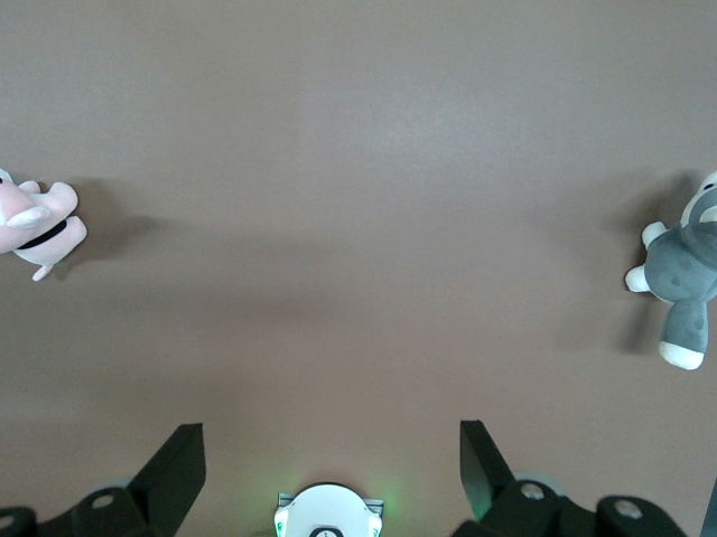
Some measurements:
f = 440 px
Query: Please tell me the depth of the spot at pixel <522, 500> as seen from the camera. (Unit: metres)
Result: Roughly 0.101 m
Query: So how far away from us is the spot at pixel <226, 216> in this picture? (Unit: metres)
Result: Roughly 0.646 m
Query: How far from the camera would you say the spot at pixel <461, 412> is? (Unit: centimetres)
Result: Roughly 72.4 cm
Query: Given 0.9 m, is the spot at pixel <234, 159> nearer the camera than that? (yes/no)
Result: Yes
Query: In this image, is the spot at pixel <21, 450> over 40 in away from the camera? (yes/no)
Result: No
